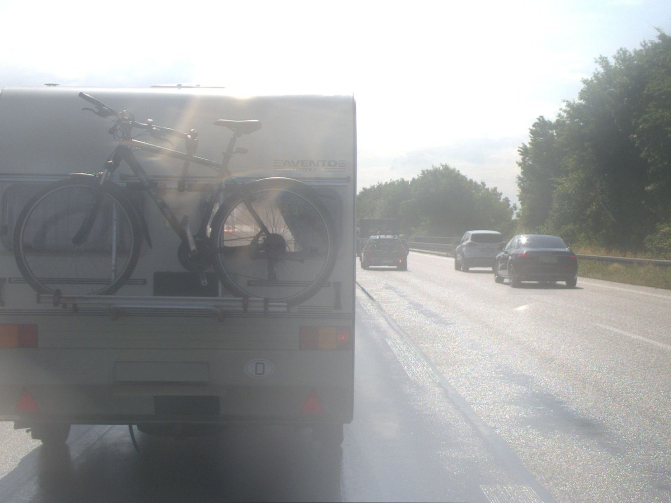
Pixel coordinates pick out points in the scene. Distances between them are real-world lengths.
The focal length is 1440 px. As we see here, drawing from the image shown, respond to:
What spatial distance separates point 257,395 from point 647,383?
756cm

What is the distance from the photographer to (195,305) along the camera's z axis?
310 inches

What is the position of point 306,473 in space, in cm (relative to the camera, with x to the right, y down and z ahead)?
(-17, 125, 816)

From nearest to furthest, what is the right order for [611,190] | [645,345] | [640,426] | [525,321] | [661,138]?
[640,426] < [645,345] < [525,321] < [661,138] < [611,190]

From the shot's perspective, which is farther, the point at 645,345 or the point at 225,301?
the point at 645,345

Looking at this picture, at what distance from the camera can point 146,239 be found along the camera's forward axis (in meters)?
8.00

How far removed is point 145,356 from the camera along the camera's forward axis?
26.4 ft

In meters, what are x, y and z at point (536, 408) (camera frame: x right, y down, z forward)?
(1.76, 1.36, 12.55)

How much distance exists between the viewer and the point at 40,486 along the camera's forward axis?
8202 millimetres

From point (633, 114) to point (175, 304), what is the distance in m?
48.7

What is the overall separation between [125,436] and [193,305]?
0.86m

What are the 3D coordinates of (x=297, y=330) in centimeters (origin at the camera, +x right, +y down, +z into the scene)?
(-21, 44, 811)

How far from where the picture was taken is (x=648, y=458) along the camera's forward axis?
9770 millimetres

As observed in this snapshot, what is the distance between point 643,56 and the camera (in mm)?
65480

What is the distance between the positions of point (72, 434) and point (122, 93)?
9.22ft

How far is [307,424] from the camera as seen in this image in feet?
26.9

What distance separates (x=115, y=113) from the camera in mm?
7947

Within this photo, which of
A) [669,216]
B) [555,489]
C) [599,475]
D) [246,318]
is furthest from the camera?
[669,216]

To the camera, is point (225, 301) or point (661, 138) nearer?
point (225, 301)

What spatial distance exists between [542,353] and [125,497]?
424 inches

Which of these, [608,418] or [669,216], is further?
[669,216]

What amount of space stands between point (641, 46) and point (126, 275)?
60.5m

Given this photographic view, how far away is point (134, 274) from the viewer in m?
7.85
